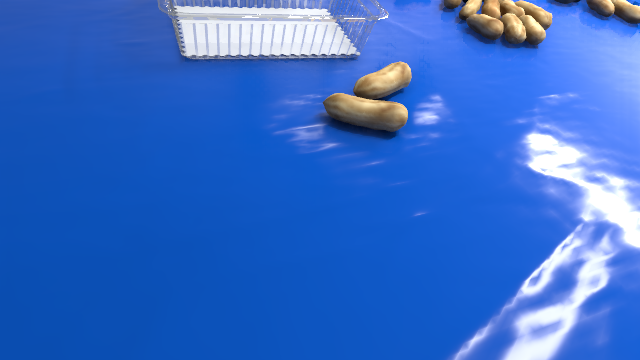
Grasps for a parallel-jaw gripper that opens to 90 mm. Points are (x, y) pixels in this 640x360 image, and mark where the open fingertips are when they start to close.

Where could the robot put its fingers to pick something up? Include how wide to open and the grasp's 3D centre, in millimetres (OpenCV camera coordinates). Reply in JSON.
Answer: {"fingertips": [[311, 107], [416, 127]], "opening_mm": 70, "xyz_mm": [29, -41, 336]}

